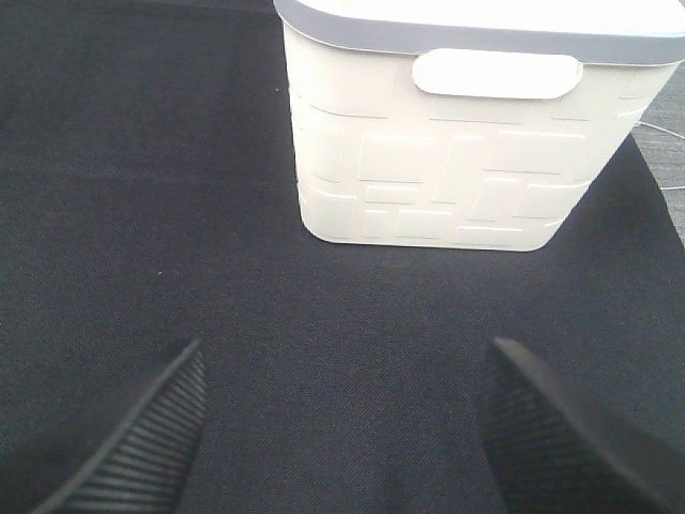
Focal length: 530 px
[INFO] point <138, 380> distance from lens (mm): 95
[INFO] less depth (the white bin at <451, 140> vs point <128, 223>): white bin at <451, 140>
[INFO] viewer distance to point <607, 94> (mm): 303
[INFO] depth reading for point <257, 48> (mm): 616
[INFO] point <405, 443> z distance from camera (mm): 350
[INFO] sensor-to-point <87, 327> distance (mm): 386
